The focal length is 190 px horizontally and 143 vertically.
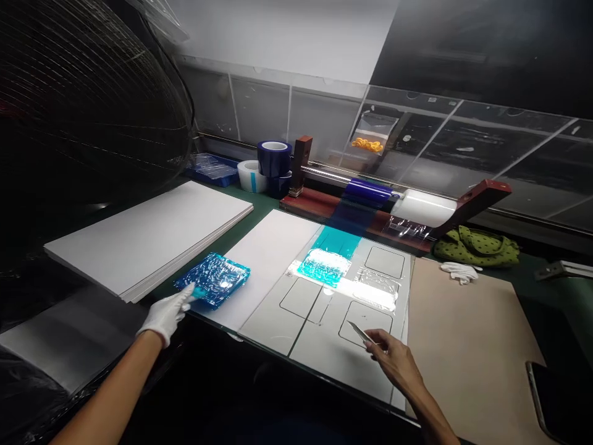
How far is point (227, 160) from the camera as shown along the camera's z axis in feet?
2.91

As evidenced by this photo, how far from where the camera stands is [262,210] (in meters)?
0.74

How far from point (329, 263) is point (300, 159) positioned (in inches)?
17.09

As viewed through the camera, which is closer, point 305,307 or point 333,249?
point 305,307

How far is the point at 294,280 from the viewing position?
55.1 cm

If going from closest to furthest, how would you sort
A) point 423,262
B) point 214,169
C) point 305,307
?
point 305,307 → point 423,262 → point 214,169

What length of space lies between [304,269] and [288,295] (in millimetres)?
104

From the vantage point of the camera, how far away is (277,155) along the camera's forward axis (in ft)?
2.22

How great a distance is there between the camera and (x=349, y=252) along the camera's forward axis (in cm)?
64.2

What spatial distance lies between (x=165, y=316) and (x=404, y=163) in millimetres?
789

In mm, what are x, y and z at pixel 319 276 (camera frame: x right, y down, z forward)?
(68, 210, 558)

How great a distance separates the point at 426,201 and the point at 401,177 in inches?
6.73

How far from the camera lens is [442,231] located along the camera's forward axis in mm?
591

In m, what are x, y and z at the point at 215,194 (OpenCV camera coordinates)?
(-0.311, -0.140, 0.742)

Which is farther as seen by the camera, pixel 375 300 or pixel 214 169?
pixel 214 169

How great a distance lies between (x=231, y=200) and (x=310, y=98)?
503 millimetres

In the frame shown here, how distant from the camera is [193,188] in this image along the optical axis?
2.457 feet

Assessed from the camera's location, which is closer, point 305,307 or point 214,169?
point 305,307

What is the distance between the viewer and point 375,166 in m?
0.66

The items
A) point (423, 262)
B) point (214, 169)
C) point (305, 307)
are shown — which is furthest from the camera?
point (214, 169)

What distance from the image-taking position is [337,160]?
2.253 feet

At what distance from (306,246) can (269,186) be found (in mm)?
375

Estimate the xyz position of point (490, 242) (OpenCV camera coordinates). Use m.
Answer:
(0.697, 0.094, 0.679)
